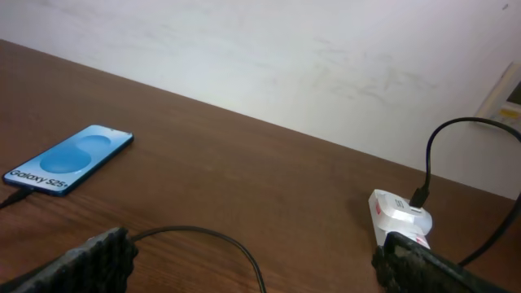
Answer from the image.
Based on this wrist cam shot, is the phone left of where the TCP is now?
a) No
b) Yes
b
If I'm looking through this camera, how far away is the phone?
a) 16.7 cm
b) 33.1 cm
b
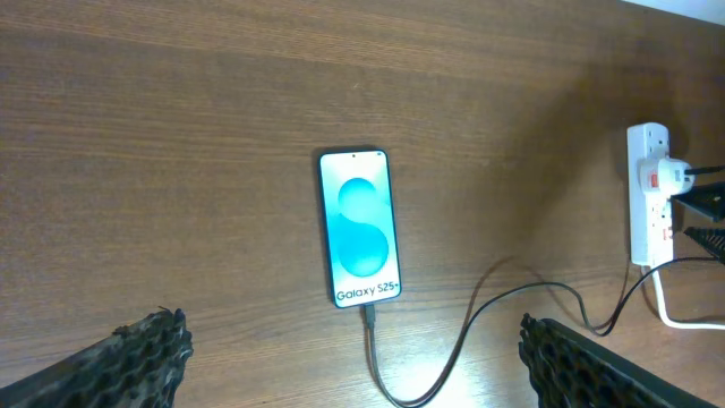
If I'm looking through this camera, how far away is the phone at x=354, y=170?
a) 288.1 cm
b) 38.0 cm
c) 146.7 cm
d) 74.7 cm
b
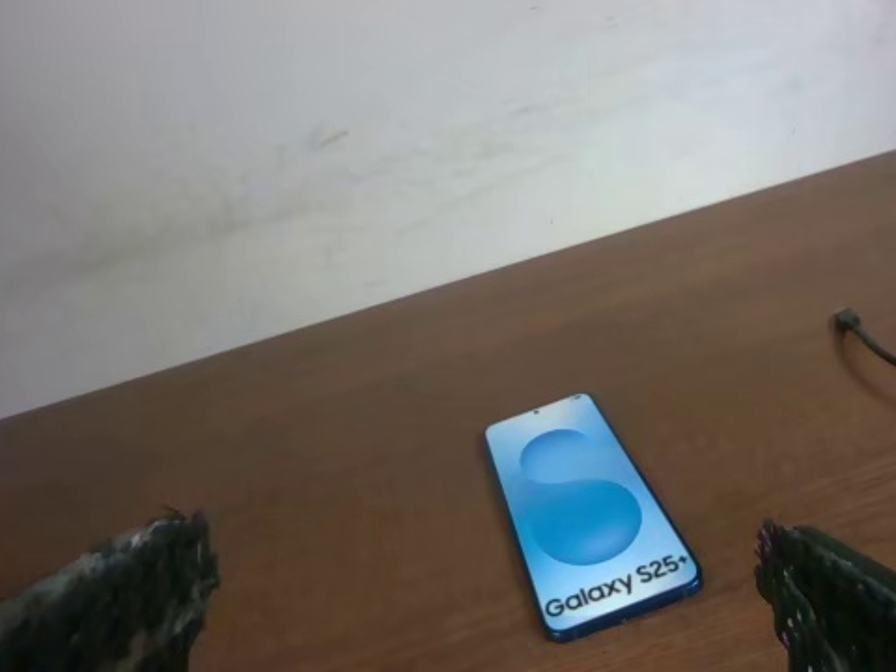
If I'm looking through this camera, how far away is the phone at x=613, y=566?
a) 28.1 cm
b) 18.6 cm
a
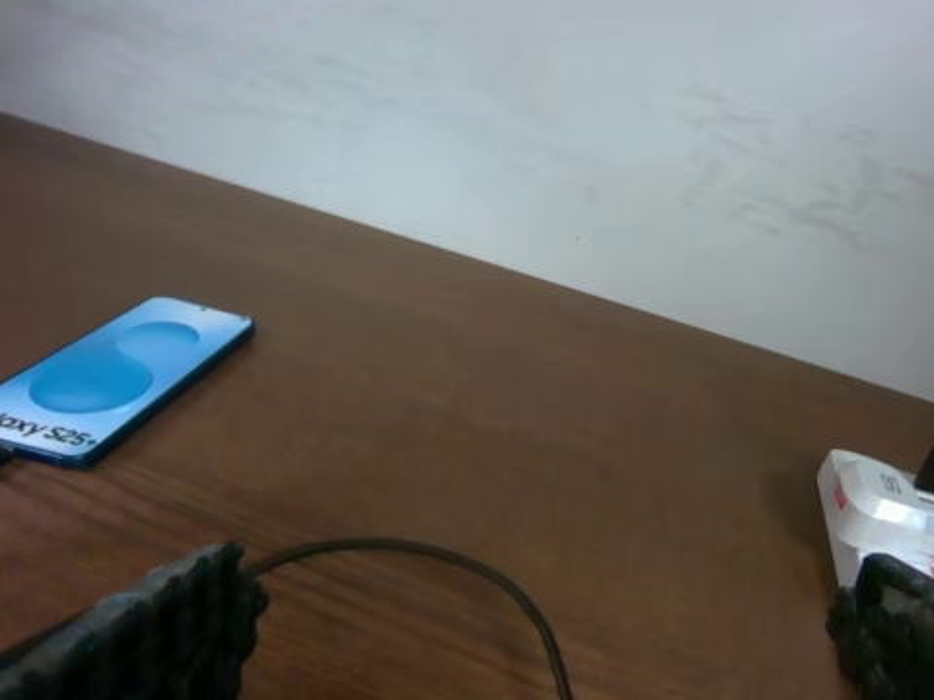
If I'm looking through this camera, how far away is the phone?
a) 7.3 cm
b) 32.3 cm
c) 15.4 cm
b
